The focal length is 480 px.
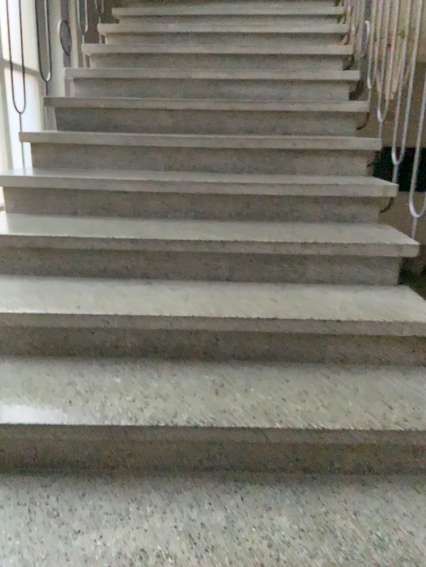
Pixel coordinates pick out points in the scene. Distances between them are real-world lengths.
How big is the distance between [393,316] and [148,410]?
75cm

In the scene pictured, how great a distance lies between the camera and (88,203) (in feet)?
6.35

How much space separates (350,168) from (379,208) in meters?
0.31

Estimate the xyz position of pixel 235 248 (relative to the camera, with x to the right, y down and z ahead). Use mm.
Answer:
(80, -102, 1654)

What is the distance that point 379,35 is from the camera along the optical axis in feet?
7.31

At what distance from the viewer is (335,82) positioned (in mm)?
2574

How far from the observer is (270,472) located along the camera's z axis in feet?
4.03

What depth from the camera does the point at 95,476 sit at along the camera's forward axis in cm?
120

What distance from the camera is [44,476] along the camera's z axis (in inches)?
47.0

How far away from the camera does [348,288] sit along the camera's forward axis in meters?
1.62

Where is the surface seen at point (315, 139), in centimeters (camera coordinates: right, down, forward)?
(46, -61, 212)

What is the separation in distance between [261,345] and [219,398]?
0.26 metres

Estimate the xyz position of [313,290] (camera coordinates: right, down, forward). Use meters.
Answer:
(0.34, 0.04, 1.59)

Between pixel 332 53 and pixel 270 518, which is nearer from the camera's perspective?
pixel 270 518

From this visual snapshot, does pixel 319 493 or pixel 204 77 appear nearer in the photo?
pixel 319 493

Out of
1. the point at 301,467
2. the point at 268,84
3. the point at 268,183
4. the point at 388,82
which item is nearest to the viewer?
the point at 301,467

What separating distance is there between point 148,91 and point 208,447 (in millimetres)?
2034

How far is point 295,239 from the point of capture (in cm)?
167

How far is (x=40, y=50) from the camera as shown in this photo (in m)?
2.39

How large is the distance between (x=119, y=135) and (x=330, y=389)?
1574mm

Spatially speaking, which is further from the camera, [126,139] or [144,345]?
[126,139]

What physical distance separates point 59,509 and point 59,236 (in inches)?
35.4

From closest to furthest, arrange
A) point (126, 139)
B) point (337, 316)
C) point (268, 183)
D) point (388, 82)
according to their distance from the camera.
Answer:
point (337, 316), point (268, 183), point (388, 82), point (126, 139)
